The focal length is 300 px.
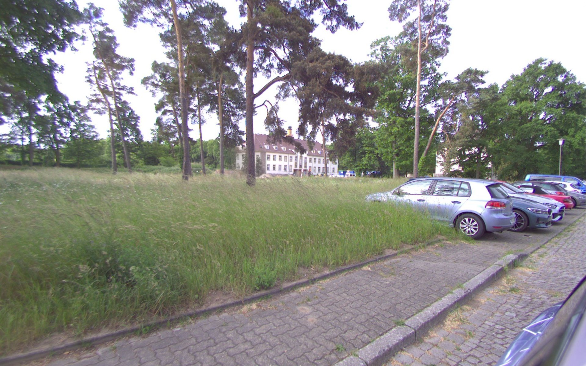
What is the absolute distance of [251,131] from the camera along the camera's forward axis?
585 inches

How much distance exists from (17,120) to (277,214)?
93929 mm

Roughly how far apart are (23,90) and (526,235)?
1921 centimetres

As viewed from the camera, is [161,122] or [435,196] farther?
[161,122]

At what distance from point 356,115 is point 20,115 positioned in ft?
305

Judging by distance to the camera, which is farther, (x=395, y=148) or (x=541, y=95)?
(x=541, y=95)

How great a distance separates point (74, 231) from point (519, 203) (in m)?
10.7

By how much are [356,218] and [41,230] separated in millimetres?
4768

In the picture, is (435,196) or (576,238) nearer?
(435,196)

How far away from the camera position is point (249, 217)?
4.69 m

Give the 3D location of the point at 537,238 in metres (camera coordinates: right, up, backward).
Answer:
(6.27, -1.44, -7.63)

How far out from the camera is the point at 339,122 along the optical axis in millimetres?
12839

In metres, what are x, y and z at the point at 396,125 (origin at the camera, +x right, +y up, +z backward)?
(18.51, 8.92, -52.40)

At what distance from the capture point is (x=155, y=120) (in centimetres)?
5056

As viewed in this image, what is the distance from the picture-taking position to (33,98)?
15275 mm

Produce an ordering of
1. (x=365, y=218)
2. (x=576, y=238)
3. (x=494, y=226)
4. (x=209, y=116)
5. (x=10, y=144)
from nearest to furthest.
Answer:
(x=365, y=218)
(x=494, y=226)
(x=576, y=238)
(x=209, y=116)
(x=10, y=144)

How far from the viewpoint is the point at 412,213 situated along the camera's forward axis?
713 cm

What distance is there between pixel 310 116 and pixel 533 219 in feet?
29.8

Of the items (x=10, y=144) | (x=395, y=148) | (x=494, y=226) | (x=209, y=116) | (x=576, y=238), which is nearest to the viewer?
(x=494, y=226)

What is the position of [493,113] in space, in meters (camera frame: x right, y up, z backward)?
(41.89, 13.08, -62.23)

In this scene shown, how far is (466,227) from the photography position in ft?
24.8

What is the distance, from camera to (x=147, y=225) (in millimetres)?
3973

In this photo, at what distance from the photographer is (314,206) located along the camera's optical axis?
5786 millimetres
